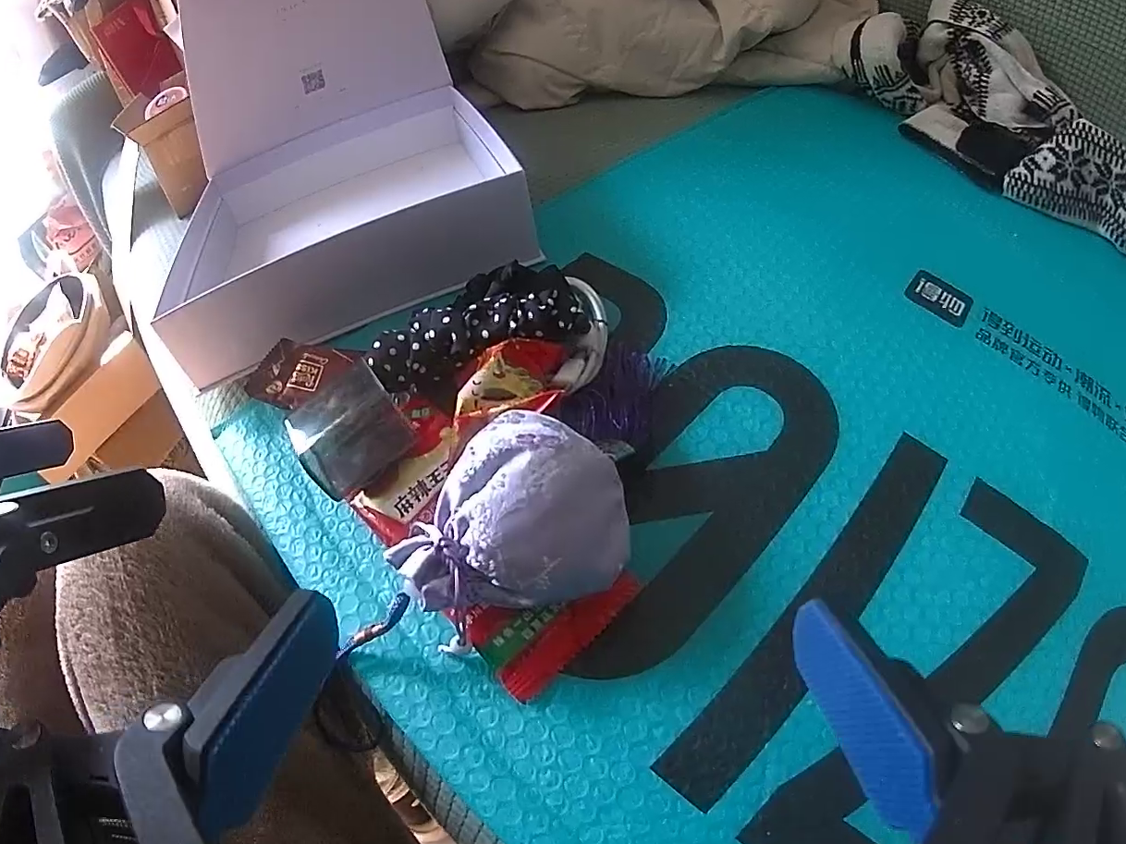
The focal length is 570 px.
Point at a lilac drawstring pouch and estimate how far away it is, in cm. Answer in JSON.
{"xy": [530, 523], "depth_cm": 16.9}
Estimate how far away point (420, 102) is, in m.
0.409
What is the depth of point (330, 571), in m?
0.214
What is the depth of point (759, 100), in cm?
44.5
